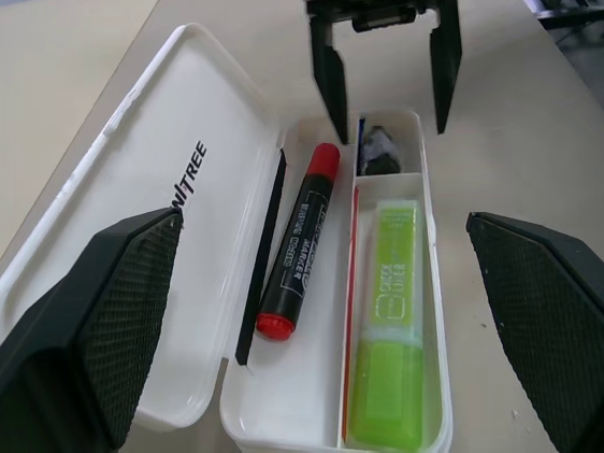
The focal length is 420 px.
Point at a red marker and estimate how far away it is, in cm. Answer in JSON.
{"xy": [299, 243], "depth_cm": 21.4}
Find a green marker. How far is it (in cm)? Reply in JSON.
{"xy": [387, 337], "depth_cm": 17.3}
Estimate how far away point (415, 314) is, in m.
0.179
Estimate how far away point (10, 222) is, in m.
0.326
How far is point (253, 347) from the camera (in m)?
0.203
